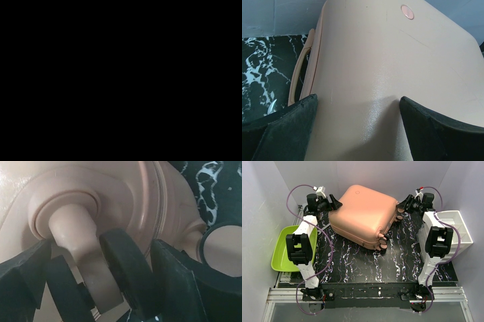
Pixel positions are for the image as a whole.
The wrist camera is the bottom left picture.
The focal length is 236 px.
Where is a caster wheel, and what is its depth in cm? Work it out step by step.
Location: (127, 265)
Endpoints: (110, 230), (154, 316)
Span in the image = sqrt((154 - 110)**2 + (316 - 230)**2) = 97 px
Real span ~ 5.0 cm
Distance = focal length * real span / span in the image = 236 * 5.0 / 97 = 12.2 cm
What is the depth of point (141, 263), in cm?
11.9
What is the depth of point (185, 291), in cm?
8.6
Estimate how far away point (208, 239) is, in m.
0.233
